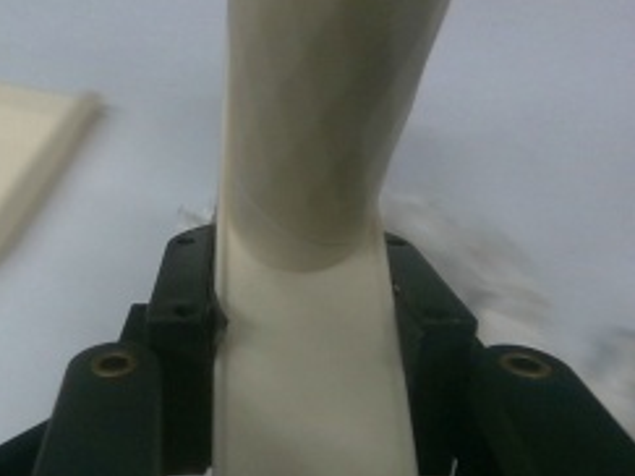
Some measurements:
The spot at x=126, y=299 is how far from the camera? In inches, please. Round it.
7 in

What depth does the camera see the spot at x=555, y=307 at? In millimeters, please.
177 mm

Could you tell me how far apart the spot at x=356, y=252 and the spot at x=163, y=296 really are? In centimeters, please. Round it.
3 cm

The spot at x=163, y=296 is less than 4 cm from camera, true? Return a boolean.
false

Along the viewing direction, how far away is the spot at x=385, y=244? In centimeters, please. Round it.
10 cm

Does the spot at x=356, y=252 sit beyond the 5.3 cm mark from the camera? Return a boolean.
true

